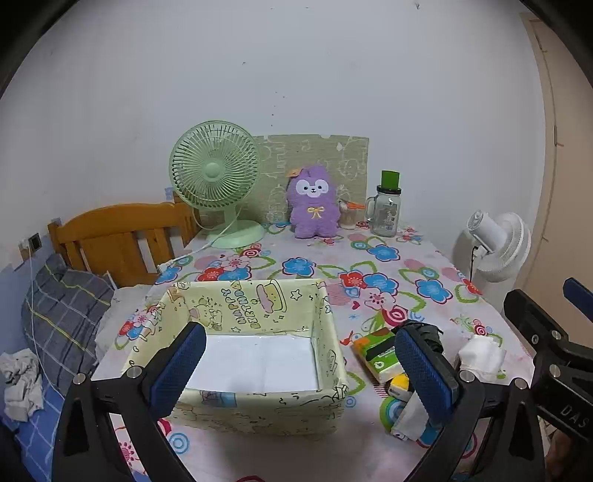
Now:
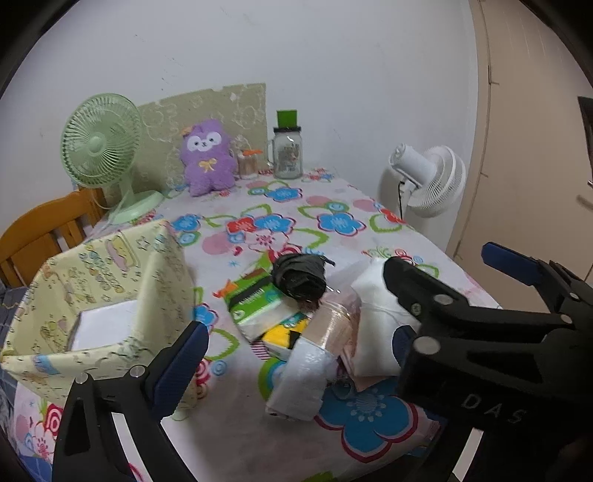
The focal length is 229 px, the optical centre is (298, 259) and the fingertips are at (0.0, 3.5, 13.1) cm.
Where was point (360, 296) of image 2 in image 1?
[462, 359]
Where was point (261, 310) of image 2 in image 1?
[396, 363]
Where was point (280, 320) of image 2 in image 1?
[403, 371]
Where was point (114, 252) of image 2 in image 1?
[263, 296]
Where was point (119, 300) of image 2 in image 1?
[248, 333]
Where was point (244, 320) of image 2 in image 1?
[384, 370]
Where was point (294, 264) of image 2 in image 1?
[427, 334]
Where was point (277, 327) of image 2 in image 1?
[400, 375]
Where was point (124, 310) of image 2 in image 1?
[252, 342]
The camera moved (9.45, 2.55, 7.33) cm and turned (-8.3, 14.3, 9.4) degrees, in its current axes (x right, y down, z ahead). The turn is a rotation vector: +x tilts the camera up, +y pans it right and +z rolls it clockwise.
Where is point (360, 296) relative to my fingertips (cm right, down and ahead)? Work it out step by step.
In image 1: (462, 359)
Lens distortion: too large to triangulate
Depth by eye ≈ 16.4 cm
Right of the camera ≈ 4.6 cm
Down from the camera ≈ 2.8 cm
Offset = (right, down, depth) - fingertips = (4.6, 2.8, 16.4) - (0.0, 3.5, 13.1) = (4.6, -0.7, 3.3) cm
Between the fingers? no
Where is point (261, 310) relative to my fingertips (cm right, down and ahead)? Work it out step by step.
In image 1: (396, 363)
Lens distortion: too large to triangulate
Depth by eye ≈ 18.0 cm
Right of the camera ≈ -3.0 cm
Down from the camera ≈ 4.2 cm
Offset = (right, down, depth) - fingertips = (-3.0, 4.2, 18.0) - (0.0, 3.5, 13.1) = (-3.0, 0.7, 4.9) cm
Between the fingers? no
